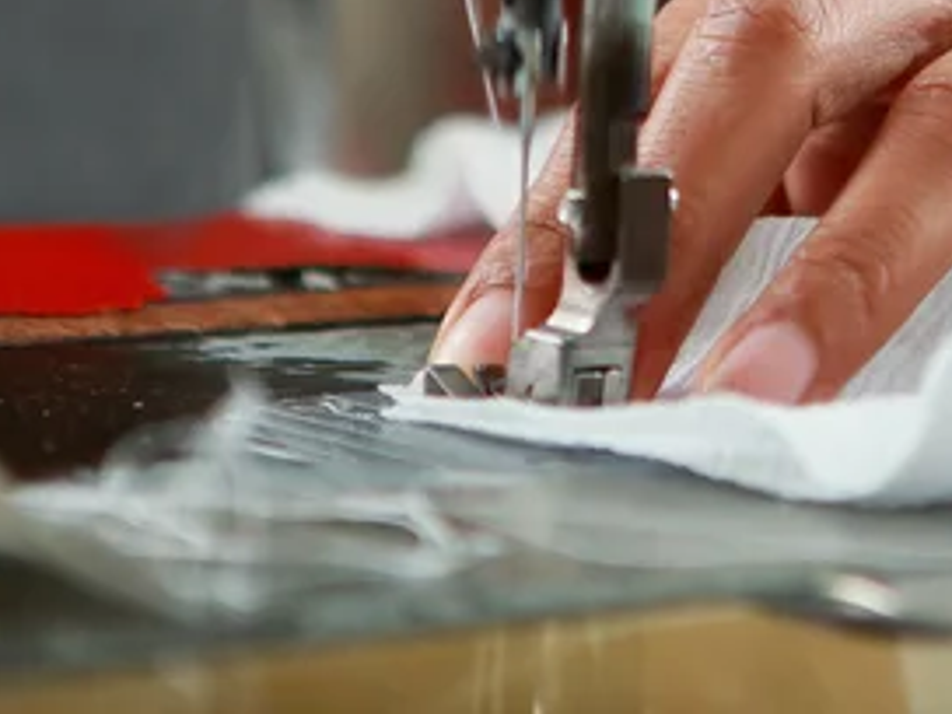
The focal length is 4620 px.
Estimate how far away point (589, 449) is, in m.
0.41
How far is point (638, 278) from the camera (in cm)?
42.4
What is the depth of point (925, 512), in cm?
39.8
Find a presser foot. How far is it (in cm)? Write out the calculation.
Pixel: (600, 306)
Endpoints: (551, 404), (663, 173)
Apparent span = sqrt((663 - 551)^2 + (404 - 173)^2) = 257 px
True span: about 2.4 cm
Depth = focal length * true span / apparent span = 4620 * 2.4 / 257 = 43.1 cm
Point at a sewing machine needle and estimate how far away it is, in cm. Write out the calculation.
Pixel: (526, 176)
Endpoints: (519, 337), (530, 33)
Apparent span = sqrt((530 - 519)^2 + (337 - 33)^2) = 304 px
True span: about 2.8 cm
Depth = focal length * true span / apparent span = 4620 * 2.8 / 304 = 42.6 cm
